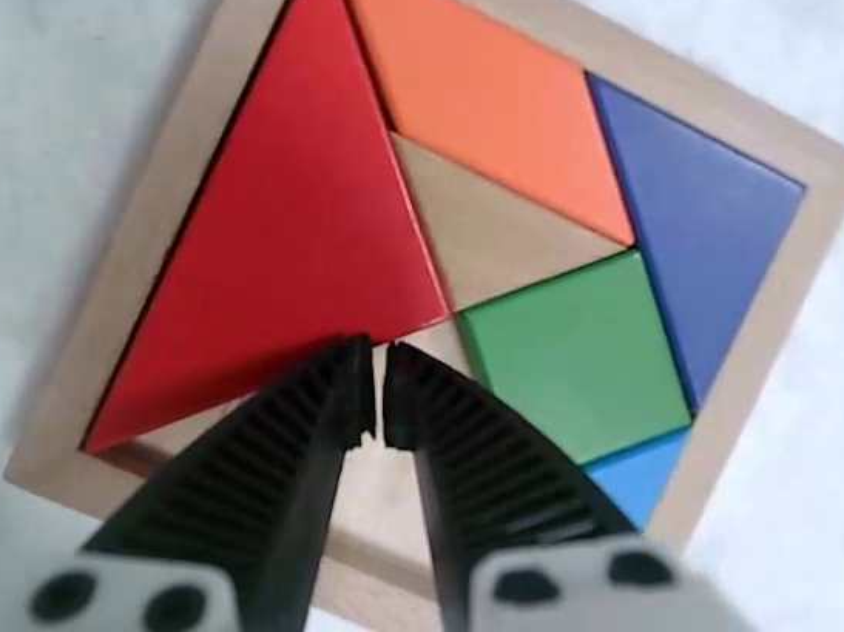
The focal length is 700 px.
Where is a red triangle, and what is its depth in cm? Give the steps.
Pixel: (289, 231)
Edge pixels: (197, 200), (445, 317)
Apparent span = √((445 - 197)² + (317 - 200)²) = 274 px
Actual span ≈ 4.9 cm
Distance from the camera = focal length × actual span / apparent span = 700 × 4.9 / 274 = 12.5 cm
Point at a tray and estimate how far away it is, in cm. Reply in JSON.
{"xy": [187, 154], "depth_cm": 12.3}
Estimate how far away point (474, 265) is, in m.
0.126
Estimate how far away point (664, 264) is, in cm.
12.9
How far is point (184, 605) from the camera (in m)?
0.072
